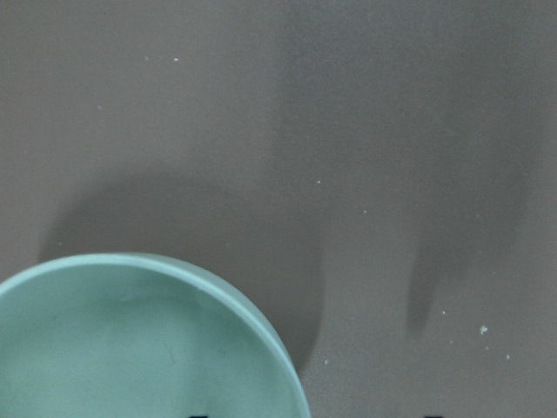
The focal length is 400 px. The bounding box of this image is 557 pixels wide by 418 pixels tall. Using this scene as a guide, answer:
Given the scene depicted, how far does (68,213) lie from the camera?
187 millimetres

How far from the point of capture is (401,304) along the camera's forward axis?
0.602 ft

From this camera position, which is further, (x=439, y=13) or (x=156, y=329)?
(x=156, y=329)

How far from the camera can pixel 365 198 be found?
0.586 feet

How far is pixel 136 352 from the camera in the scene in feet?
0.620

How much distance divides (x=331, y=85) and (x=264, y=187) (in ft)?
0.173

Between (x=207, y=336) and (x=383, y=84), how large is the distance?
0.138 meters

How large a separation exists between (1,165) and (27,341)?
0.082 metres

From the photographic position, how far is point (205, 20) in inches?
6.79

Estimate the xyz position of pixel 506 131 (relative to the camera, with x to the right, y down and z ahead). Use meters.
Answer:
(0.097, -0.033, 0.171)

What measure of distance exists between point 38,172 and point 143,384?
110 mm

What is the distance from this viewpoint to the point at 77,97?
0.180 meters

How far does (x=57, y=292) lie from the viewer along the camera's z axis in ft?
0.518

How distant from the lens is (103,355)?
7.39 inches

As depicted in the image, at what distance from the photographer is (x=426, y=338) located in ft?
0.607

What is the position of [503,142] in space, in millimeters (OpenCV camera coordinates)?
(96, -28, 172)

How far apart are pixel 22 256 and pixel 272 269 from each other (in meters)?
0.120

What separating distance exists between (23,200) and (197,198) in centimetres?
8.3

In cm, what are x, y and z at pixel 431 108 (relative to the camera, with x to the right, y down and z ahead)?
(6.5, -4.2, 17.2)
